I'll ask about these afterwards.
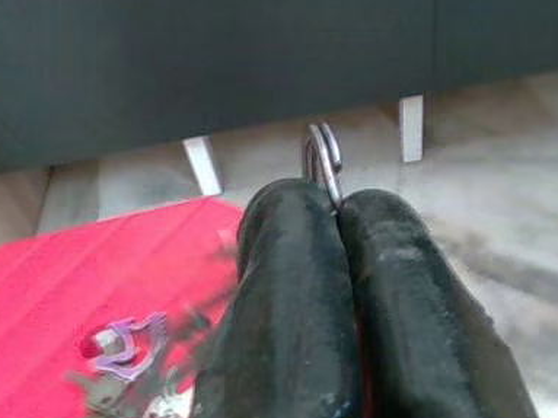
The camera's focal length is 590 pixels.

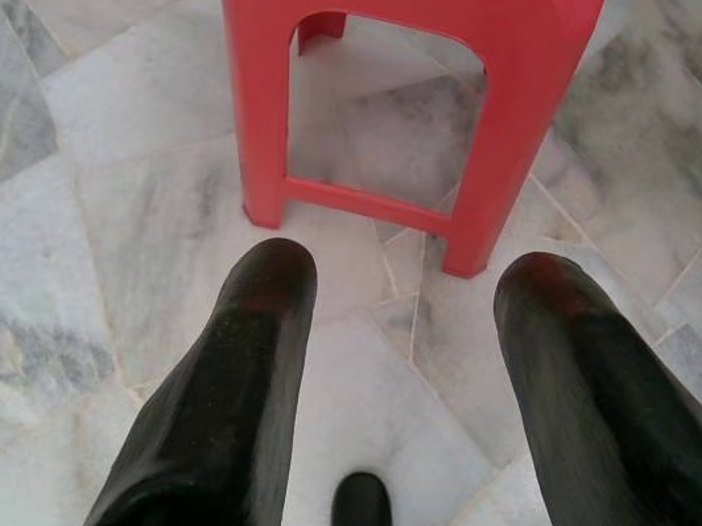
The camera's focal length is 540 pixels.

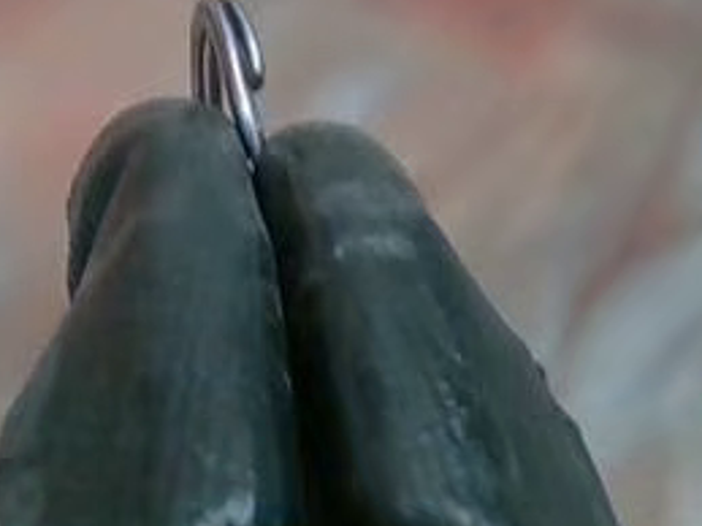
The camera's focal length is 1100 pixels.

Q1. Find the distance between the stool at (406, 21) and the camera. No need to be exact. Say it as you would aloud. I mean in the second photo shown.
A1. fourteen inches

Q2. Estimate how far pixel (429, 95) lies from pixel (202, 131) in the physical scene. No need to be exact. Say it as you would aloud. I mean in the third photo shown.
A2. four inches

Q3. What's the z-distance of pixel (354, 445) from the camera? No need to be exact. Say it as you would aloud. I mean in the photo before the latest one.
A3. twenty-six inches

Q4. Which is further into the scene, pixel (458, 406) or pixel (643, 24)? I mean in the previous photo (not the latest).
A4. pixel (643, 24)

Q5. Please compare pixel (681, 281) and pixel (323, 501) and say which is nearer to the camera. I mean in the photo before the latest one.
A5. pixel (323, 501)

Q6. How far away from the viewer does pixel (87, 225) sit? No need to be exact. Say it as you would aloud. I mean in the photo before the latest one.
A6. twenty-nine inches

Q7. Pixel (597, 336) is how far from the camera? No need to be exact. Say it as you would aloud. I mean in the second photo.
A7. three inches

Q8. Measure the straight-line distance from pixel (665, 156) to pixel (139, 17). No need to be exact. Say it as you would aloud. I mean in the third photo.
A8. four inches

